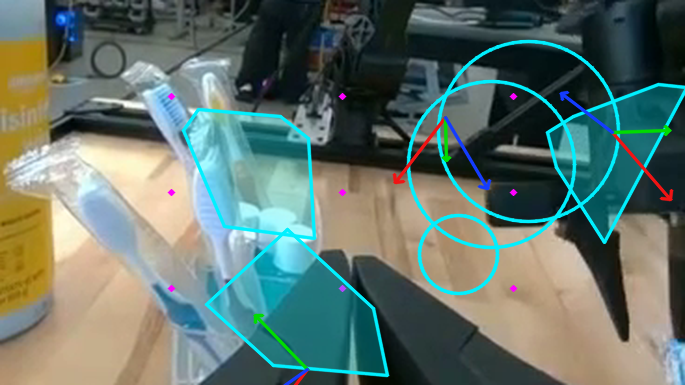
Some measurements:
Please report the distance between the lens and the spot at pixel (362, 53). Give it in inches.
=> 27.4 in
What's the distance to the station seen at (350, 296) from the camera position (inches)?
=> 3.6 in
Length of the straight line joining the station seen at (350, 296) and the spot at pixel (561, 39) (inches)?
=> 39.4 in
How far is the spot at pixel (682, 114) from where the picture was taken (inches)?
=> 13.7 in
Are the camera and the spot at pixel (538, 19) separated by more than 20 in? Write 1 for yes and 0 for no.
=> 1
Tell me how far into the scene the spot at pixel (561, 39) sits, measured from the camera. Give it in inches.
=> 39.0 in
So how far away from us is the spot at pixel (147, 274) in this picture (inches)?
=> 9.4 in
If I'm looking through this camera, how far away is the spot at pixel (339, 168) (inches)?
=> 28.8 in
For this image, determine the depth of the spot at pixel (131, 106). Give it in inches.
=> 31.6 in
